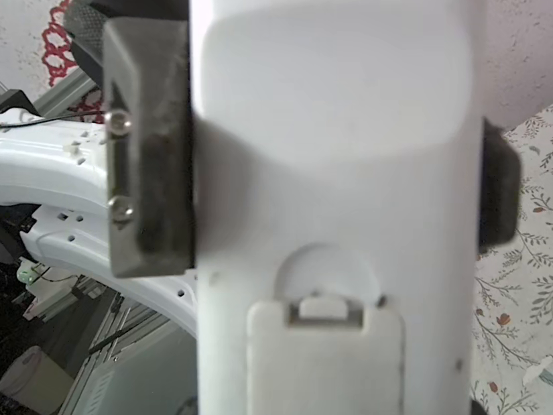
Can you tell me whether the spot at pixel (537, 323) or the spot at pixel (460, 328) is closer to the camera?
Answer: the spot at pixel (460, 328)
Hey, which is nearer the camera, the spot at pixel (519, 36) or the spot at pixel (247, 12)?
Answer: the spot at pixel (247, 12)
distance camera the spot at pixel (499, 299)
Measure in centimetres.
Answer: approx. 41.2 centimetres
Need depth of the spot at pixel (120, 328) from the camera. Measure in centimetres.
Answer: approx. 94.0 centimetres
